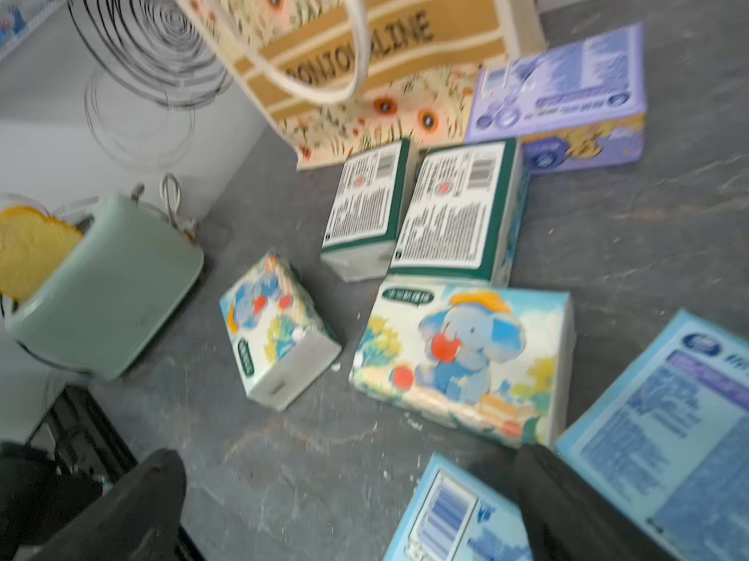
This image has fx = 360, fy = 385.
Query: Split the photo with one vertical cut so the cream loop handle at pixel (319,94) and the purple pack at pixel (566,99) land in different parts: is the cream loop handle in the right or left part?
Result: Left.
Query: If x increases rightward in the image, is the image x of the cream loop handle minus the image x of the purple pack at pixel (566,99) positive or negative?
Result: Negative.
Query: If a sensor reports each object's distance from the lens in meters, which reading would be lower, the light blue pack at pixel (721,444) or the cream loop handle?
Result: The light blue pack.
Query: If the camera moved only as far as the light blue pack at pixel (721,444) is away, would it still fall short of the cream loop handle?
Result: Yes.
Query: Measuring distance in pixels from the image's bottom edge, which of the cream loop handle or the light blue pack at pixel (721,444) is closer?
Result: The light blue pack.
